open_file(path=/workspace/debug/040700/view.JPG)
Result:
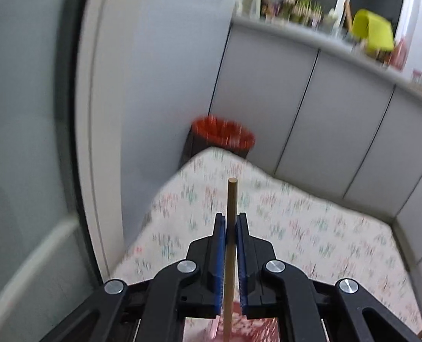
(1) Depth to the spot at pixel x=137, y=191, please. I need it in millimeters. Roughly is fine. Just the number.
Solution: 641
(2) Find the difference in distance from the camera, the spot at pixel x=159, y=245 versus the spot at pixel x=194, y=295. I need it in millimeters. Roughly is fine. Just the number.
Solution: 288
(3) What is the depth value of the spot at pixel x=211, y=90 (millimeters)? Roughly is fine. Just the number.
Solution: 1005
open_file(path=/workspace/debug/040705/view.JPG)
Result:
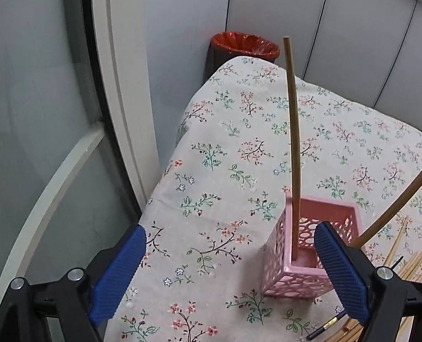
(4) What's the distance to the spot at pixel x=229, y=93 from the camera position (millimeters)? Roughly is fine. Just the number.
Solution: 420
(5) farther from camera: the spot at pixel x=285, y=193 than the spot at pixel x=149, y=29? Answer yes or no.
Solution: no
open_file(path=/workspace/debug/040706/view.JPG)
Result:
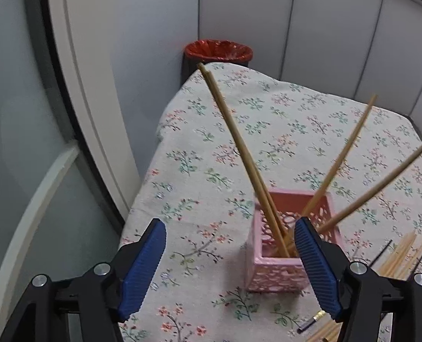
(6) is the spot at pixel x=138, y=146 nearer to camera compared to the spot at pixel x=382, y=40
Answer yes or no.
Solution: yes
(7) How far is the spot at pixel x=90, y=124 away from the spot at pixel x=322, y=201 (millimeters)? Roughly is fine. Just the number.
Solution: 237
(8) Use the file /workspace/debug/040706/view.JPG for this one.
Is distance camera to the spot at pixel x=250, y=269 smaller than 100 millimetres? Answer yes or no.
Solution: no
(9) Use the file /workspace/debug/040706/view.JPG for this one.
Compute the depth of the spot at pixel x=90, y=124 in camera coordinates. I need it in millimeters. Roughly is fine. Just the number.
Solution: 208
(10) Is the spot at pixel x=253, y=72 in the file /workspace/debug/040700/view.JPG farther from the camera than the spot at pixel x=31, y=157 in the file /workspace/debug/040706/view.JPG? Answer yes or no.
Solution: yes
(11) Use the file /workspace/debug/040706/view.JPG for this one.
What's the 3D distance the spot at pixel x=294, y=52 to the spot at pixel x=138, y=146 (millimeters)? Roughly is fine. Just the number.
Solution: 779
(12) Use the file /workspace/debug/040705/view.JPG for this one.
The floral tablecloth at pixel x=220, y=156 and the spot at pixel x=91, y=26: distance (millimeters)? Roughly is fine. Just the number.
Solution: 255
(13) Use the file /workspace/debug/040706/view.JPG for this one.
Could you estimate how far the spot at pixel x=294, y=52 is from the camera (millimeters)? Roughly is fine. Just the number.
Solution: 891
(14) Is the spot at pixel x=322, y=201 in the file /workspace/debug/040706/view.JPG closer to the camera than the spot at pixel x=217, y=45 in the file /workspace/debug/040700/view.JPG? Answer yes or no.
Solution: yes
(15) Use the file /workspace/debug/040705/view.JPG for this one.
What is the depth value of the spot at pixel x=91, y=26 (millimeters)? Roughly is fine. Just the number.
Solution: 126
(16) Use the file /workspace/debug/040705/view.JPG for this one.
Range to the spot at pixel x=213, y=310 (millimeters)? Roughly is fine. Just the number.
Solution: 213
